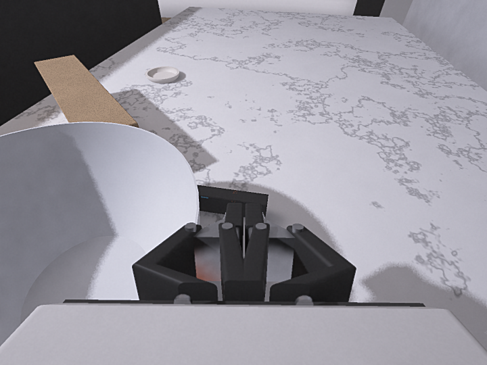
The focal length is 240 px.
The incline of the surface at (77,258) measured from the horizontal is 0 deg.
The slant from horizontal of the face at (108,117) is 0 deg.
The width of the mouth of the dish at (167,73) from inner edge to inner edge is 5.9 cm.
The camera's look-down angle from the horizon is 46 deg.
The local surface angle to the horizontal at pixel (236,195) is 0 deg.
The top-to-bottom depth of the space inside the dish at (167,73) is 0.8 cm.
